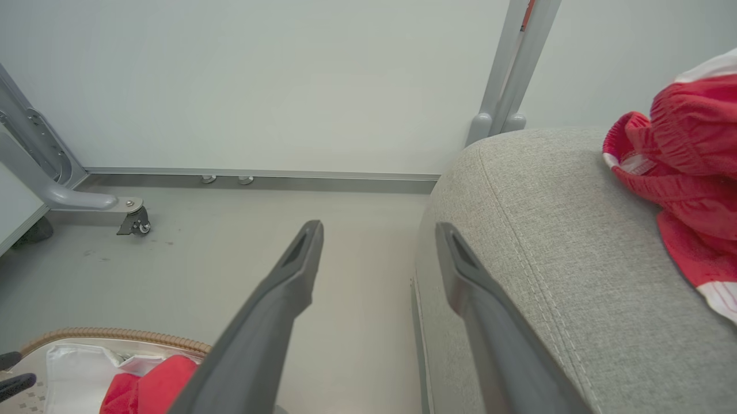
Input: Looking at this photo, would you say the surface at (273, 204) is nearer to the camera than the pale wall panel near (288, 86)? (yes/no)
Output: No
